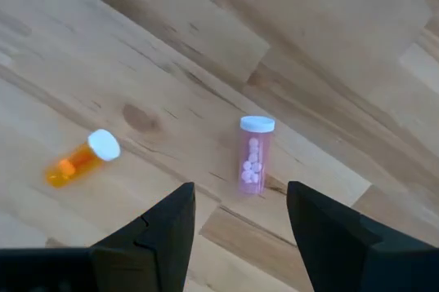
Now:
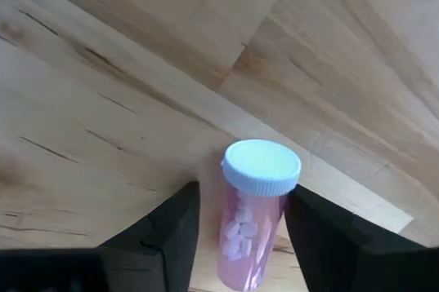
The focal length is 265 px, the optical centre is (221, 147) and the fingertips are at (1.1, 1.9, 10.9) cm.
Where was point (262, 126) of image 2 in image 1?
[259, 109]
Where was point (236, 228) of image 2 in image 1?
[249, 165]
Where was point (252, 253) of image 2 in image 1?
[257, 179]
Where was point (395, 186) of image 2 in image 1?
[350, 156]
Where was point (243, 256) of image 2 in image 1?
[253, 181]
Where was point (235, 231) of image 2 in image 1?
[248, 167]
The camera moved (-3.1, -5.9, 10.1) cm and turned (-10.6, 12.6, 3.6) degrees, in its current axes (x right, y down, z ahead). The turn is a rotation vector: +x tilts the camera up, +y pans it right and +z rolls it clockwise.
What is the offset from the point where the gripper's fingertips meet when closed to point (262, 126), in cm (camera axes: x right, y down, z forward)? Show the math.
Match in image 1: (259, 109)
Lens distortion: small
With the camera's turn undone = (259, 109) rotated by (10.6, -12.6, -3.6) degrees = (197, 57)
Parallax in y = 57 - 126 = -69 px
Pixels from centre = 57 - 147 = -90 px
Depth = (focal length × move down - pixels from centre × move ahead) / parallax = (265 × (-5.9) - (-90) × 10.1) / (-69) = (-1563.5 - (-909)) / (-69) = -654.5 / (-69) = 9.5 cm
Right of the camera = (x - centre x) × depth / focal length = (262 - 221) × 9.5 / 265 = 1.5 cm
Down from the camera = (y - centre y) × depth / focal length = (126 - 147) × 9.5 / 265 = -0.8 cm
From the fingertips = (right, down, depth) - fingertips = (1.5, -0.8, 9.5) - (1.1, 1.9, 10.9) = (0.4, -2.7, -1.4) cm
Between the fingers? no
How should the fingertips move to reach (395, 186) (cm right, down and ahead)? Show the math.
Match in image 1: (350, 156)
Lens distortion: small
With the camera's turn undone = (350, 156) rotated by (10.6, -12.6, -3.6) degrees = (284, 102)
Parallax in x = 284 - 395 = -111 px
Pixels from centre = 284 - 221 = 63 px
Depth = (focal length × move right - pixels from centre × move ahead) / parallax = (265 × (-3.1) - 63 × 10.1) / (-111) = (-821.5 - 636.3) / (-111) = -1457.8 / (-111) = 13.1 cm
Right of the camera = (x - centre x) × depth / focal length = (395 - 221) × 13.1 / 265 = 8.6 cm
Down from the camera = (y - centre y) × depth / focal length = (186 - 147) × 13.1 / 265 = 1.9 cm
From the fingertips = (right, down, depth) - fingertips = (8.6, 1.9, 13.1) - (1.1, 1.9, 10.9) = (7.5, 0.0, 2.2) cm
Between the fingers? no
